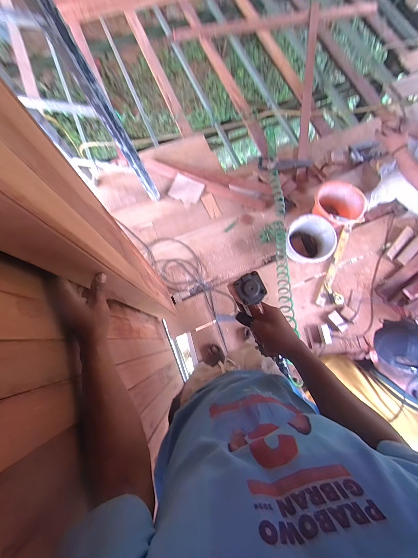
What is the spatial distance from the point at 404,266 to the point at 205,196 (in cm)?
131.1

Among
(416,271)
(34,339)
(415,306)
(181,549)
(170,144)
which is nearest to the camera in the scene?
(181,549)

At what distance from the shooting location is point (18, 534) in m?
0.211

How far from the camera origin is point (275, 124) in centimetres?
176.6

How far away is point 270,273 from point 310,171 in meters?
0.740

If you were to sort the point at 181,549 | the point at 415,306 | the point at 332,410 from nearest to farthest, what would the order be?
1. the point at 181,549
2. the point at 332,410
3. the point at 415,306

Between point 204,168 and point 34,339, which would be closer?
point 34,339

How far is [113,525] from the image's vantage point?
0.231 m

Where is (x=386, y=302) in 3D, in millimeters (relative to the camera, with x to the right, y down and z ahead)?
(1046, 138, 1367)

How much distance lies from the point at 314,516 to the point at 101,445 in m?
0.277

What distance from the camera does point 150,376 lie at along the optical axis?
781 millimetres

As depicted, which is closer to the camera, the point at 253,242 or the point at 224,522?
the point at 224,522

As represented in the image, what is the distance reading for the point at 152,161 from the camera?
160.4cm

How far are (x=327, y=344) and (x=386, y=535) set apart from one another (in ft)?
4.221

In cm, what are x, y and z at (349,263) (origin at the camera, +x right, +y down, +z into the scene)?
(88.3, -10.0, 145.0)

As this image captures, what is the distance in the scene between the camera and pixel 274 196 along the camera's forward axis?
1.484 m

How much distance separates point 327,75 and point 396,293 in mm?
1843

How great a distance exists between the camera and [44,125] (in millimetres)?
1105

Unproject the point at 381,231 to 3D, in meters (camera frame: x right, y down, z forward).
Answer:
(1.078, -0.296, 1.445)

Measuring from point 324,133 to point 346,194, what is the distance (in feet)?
1.911

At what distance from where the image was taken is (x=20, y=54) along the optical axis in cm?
178.8

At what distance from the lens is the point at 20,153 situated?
0.263m

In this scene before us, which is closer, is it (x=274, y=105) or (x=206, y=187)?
(x=206, y=187)
